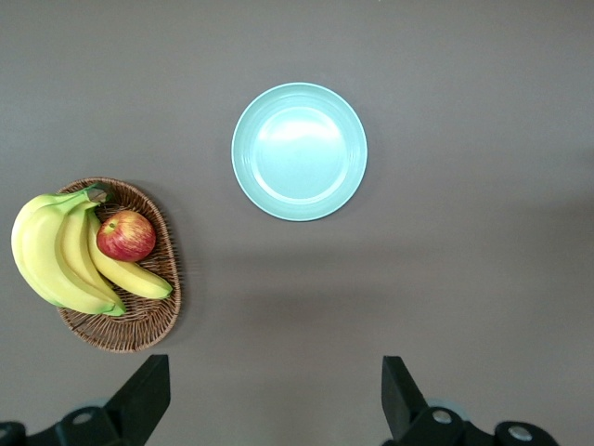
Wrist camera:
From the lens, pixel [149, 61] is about 533 millimeters away.
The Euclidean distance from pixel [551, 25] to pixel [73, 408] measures 969 millimeters.
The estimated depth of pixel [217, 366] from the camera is 598 millimeters.
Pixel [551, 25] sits 508 millimeters from the camera.
